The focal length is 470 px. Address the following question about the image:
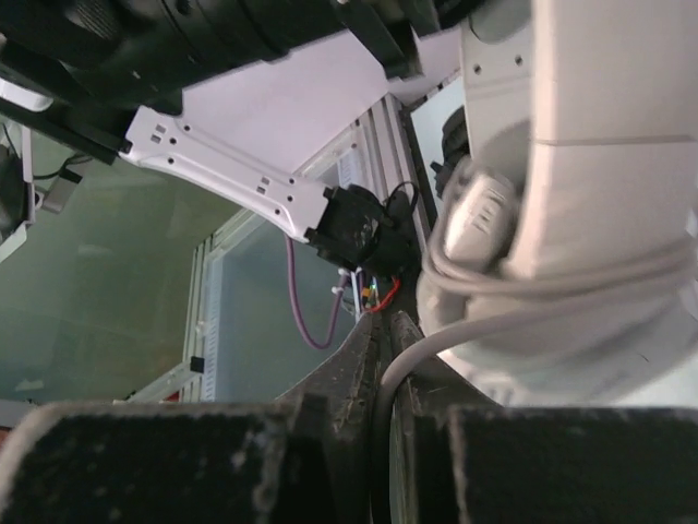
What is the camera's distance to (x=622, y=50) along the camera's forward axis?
9.7 centimetres

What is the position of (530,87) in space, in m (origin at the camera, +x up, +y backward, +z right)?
(0.092, -0.241, 0.096)

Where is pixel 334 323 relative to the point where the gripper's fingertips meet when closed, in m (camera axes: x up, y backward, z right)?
(-0.065, -0.490, -0.030)

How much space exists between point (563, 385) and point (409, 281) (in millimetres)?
416

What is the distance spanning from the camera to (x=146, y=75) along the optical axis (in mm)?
183

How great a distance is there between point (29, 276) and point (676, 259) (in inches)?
68.88

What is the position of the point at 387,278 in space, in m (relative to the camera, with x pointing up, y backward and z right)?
(-0.021, -0.592, 0.050)

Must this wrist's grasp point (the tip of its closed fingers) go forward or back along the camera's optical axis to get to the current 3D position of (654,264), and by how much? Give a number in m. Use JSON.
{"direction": "back", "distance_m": 0.036}

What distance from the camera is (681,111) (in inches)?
3.89

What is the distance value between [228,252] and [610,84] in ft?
3.05

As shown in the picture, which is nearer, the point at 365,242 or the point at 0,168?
the point at 365,242

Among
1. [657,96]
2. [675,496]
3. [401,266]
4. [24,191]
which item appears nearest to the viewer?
[675,496]

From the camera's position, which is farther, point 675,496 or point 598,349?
point 598,349

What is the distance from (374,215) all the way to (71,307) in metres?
1.49

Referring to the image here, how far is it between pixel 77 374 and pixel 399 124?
5.952 feet

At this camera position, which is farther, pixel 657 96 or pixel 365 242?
pixel 365 242

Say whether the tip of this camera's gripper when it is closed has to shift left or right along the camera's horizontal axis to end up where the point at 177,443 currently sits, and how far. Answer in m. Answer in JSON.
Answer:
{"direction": "left", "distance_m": 0.023}

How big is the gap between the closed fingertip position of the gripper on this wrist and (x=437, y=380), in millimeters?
62

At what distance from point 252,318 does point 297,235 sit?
0.37m

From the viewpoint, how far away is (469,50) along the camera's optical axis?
0.751 ft

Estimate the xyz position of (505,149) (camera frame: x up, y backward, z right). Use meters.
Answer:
(0.058, -0.235, 0.080)

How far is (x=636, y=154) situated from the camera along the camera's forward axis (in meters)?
0.10

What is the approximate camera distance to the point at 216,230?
3.443 feet

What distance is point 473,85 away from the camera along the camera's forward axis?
0.24 m

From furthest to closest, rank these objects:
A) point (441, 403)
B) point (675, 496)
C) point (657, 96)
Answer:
1. point (657, 96)
2. point (441, 403)
3. point (675, 496)

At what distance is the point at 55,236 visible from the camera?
141.3cm

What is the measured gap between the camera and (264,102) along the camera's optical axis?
2.507 ft
